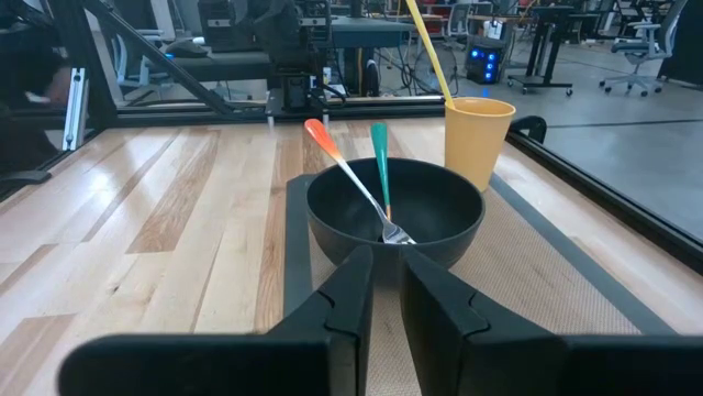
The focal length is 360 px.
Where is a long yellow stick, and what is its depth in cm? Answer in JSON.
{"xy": [433, 58], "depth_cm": 39.0}
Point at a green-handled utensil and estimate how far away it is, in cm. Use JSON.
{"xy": [379, 133], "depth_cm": 36.3}
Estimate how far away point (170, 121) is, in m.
0.671
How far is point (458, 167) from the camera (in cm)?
43.2
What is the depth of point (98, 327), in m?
0.261
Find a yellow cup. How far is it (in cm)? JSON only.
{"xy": [479, 119], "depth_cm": 38.9}
